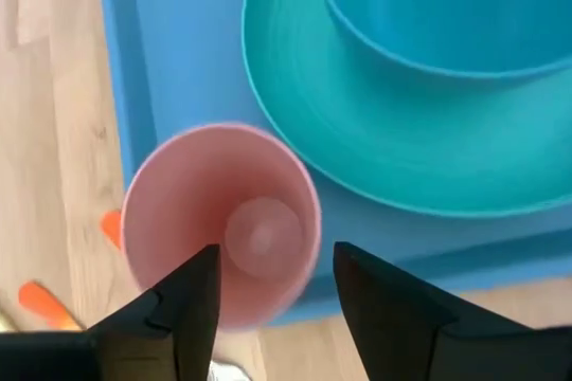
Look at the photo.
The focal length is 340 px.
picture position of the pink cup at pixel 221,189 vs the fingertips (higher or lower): higher
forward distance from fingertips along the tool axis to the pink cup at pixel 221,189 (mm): 67
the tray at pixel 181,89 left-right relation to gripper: left
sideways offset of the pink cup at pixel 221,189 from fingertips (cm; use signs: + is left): 2.1
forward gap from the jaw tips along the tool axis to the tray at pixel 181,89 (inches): 7.2
